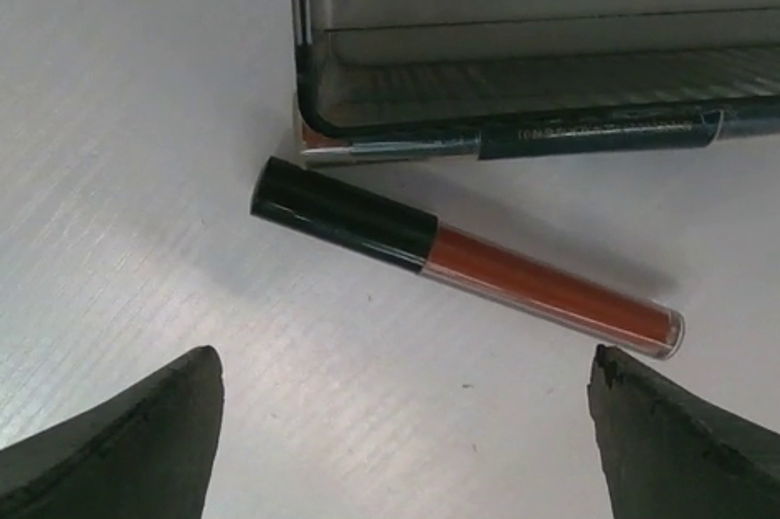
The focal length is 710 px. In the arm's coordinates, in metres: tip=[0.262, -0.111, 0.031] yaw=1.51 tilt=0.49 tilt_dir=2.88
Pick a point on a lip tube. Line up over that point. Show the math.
Lip tube: pixel (352, 219)
Going straight down, the gripper lands at: (394, 314)
Error right in the picture ≈ -0.009 m
Error up in the picture ≈ 0.028 m
Picture right, in the arm's axes = (cos(yaw), sin(yaw)) = (cos(1.51), sin(1.51)) = (0.061, 0.998)
Picture up, in the arm's axes = (-sin(yaw), cos(yaw)) = (-0.998, 0.061)
Move = error right × picture right + error up × picture up = -0.009 × (0.061, 0.998) + 0.028 × (-0.998, 0.061) = (-0.028, -0.007) m
New position = tip + move = (0.262, -0.111) + (-0.028, -0.007) = (0.234, -0.118) m
Distance to move = √((-0.028)² + (-0.007)²) = 0.029 m
Already lined up (within 0.02 m)? 0.029 ≥ 0.02, so no
